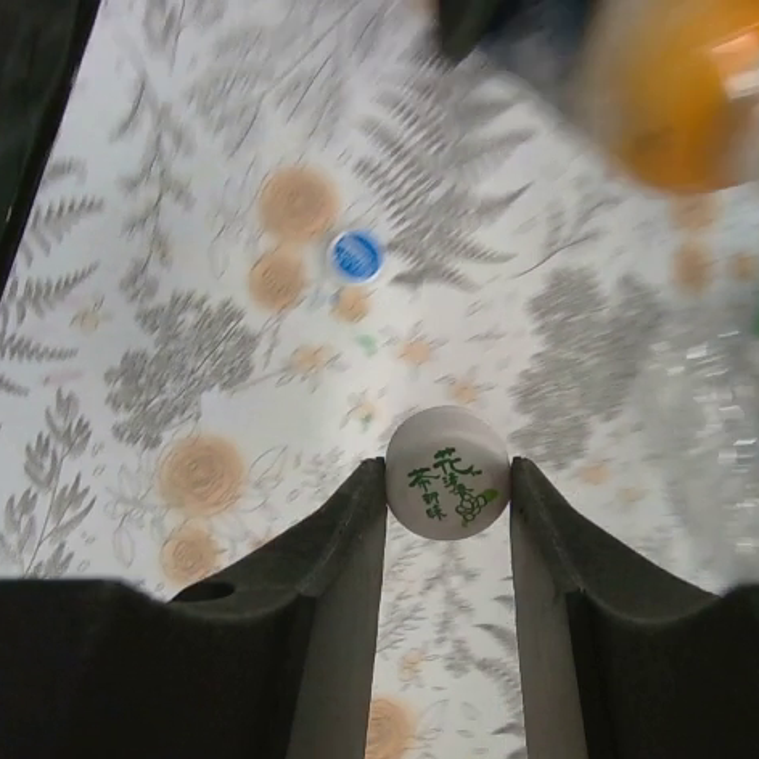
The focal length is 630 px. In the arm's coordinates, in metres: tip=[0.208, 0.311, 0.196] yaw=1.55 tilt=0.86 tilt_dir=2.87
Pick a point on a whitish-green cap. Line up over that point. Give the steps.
Whitish-green cap: at (447, 467)
Where the gripper would land: (449, 474)
Gap right in the picture ≈ -0.002 m
Gap up in the picture ≈ 0.003 m
Picture right, in the arm's axes = (cos(yaw), sin(yaw)) = (cos(1.55), sin(1.55)) = (0.021, 1.000)
Picture up, in the arm's axes = (-sin(yaw), cos(yaw)) = (-1.000, 0.021)
Move = gap right · picture right + gap up · picture up = -0.002 · (0.021, 1.000) + 0.003 · (-1.000, 0.021) = (-0.003, -0.002) m
New position = tip + move = (0.208, 0.311) + (-0.003, -0.002) = (0.205, 0.309) m
Distance to move = √((-0.003)² + (-0.002)²) = 0.004 m
Lined up to begin with (within 0.02 m)? 0.004 < 0.02, so yes
